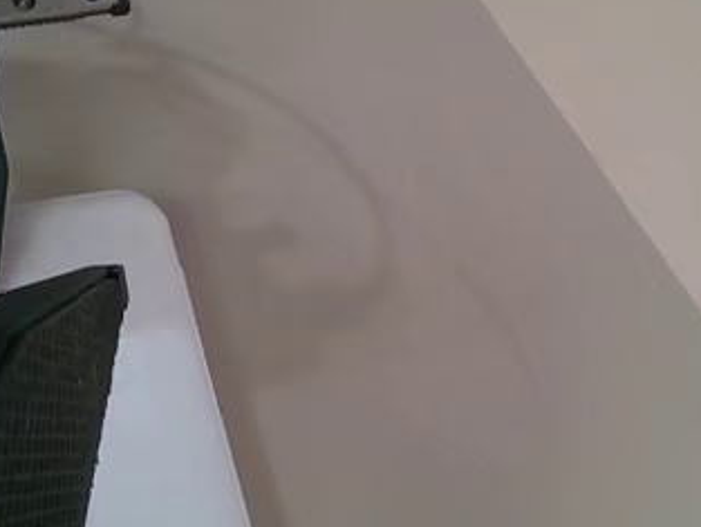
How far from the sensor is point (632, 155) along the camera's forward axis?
1.263ft

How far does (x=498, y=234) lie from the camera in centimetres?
34.0

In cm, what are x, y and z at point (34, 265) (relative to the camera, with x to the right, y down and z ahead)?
(-10.4, 0.0, 29.3)

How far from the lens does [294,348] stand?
0.954 ft

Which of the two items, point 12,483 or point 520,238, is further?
point 520,238

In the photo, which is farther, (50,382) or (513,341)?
(513,341)

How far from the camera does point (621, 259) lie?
0.34 meters

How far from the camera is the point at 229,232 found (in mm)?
321

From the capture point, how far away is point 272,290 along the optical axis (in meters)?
0.30

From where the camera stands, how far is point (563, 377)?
297mm

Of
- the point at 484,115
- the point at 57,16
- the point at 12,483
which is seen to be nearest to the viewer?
the point at 12,483

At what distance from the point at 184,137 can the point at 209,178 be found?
0.079 ft

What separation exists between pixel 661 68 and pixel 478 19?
0.310 ft

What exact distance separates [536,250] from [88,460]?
266 mm

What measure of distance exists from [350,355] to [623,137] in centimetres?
18.0

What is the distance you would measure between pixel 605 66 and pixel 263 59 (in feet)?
0.56

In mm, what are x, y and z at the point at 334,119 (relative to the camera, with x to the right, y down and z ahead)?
(-6, -61, 370)

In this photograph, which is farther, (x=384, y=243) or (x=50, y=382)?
(x=384, y=243)

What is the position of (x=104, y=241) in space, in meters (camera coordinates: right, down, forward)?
(-0.084, -0.008, 0.303)

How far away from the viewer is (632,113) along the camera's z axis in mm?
406

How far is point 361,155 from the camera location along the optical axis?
1.173 feet

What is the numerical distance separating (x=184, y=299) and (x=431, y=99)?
159 mm

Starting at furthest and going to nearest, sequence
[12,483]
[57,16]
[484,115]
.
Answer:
[484,115] > [57,16] > [12,483]
